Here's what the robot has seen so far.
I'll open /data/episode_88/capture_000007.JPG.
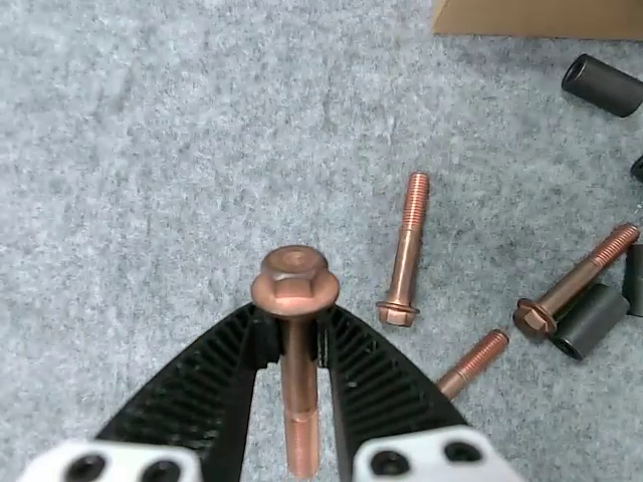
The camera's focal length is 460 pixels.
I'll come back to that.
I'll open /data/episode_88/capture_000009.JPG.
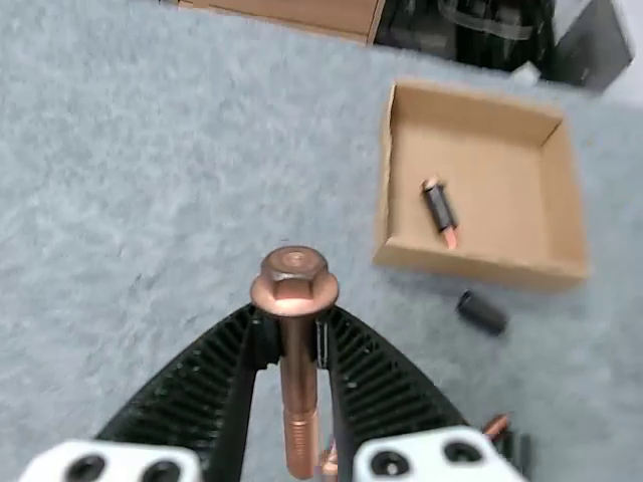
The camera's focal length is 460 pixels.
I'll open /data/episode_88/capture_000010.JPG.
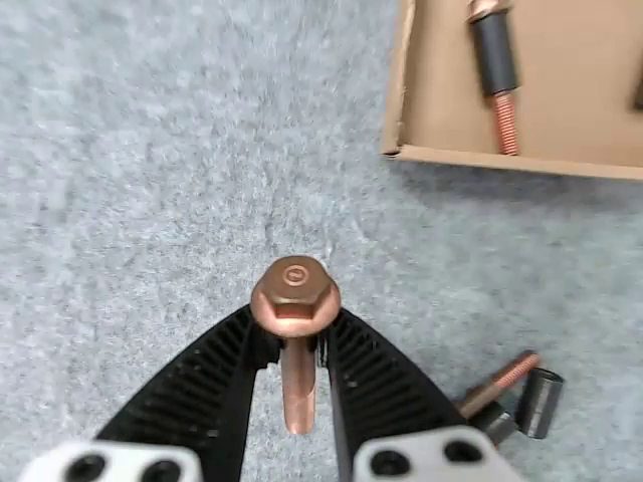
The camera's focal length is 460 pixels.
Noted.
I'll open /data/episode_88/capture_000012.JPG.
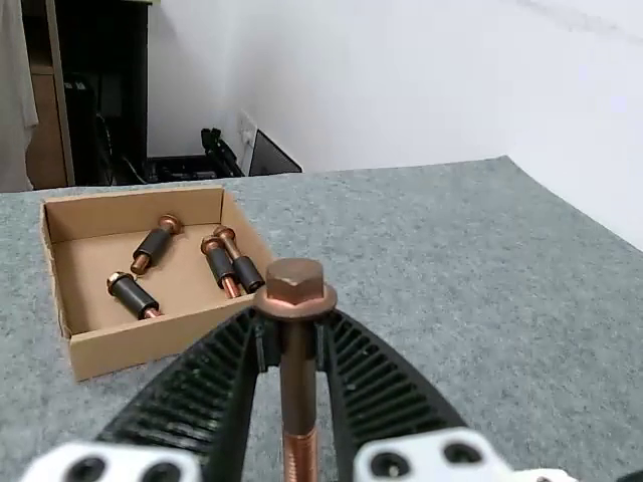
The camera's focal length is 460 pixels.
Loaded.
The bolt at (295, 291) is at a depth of 118 mm.
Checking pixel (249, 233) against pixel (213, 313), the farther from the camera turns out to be pixel (249, 233).
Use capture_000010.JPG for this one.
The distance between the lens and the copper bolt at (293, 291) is 108 mm.
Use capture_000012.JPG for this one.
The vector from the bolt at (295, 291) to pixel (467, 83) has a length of 735 mm.
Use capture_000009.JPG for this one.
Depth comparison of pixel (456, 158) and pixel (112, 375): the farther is pixel (456, 158).
